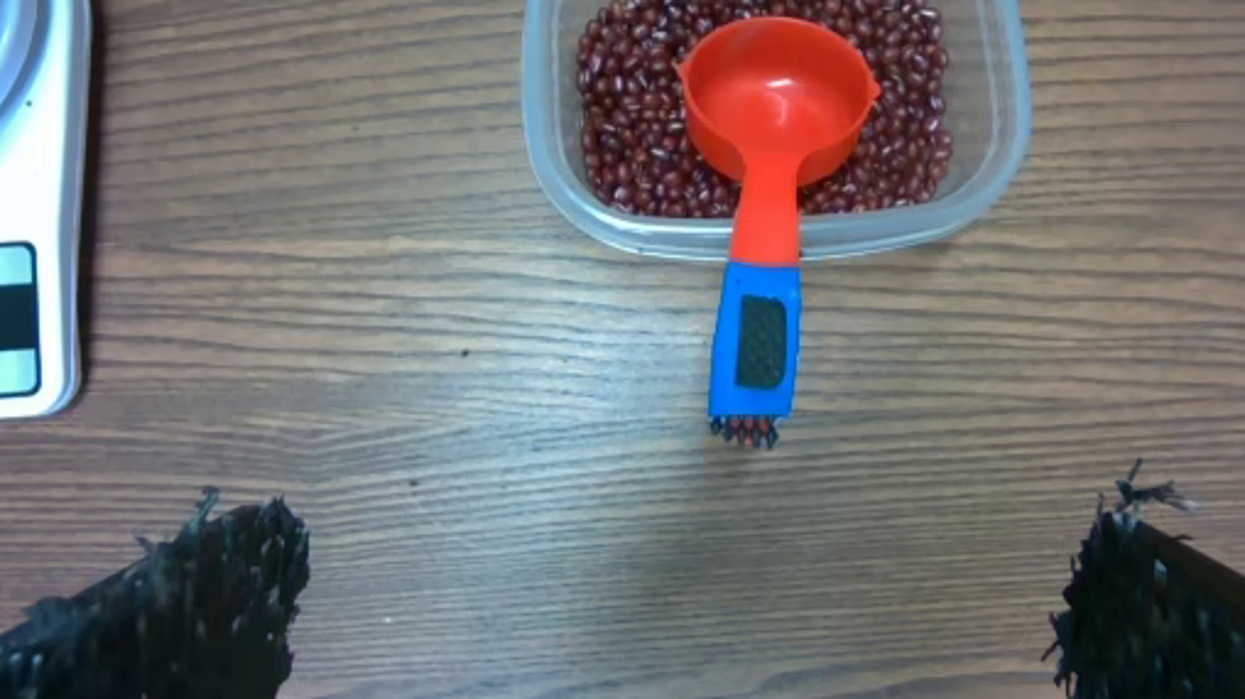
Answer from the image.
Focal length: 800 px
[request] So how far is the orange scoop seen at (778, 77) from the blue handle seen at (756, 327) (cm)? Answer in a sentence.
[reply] The distance from the orange scoop seen at (778, 77) to the blue handle seen at (756, 327) is 11.6 cm.
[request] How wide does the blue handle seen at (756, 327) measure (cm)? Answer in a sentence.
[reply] For the blue handle seen at (756, 327), the width is 2.3 cm.
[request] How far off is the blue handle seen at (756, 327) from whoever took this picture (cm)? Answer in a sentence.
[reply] The blue handle seen at (756, 327) sits 21.8 cm from the camera.
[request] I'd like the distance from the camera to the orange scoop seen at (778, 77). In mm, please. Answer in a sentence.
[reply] The orange scoop seen at (778, 77) sits 294 mm from the camera.
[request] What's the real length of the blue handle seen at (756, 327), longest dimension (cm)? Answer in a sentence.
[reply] Based on the photo, the length of the blue handle seen at (756, 327) is estimated at 4.3 cm.
